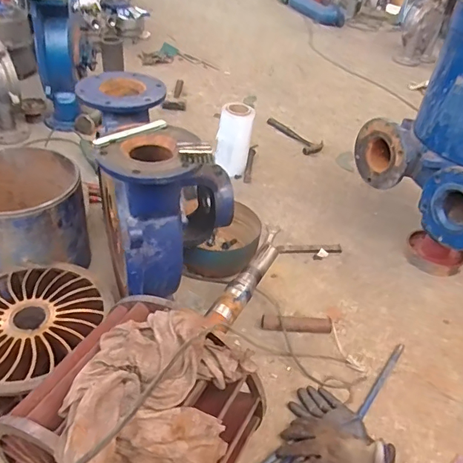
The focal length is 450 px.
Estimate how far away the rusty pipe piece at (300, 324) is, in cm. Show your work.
Opposite edges: (260, 322), (332, 326)
Actual size ≈ 18.4 cm
Apparent size = √((332 - 260)² + (326 - 322)²) = 72 px
Depth = focal length × actual size / apparent size = 450 × 18.4 / 72 = 115.0 cm
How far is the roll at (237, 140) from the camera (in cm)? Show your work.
Opposite edges: (242, 102), (229, 177)
Actual size ≈ 27.9 cm
Apparent size = √((242 - 229)² + (177 - 102)²) = 76 px
Depth = focal length × actual size / apparent size = 450 × 27.9 / 76 = 165.2 cm
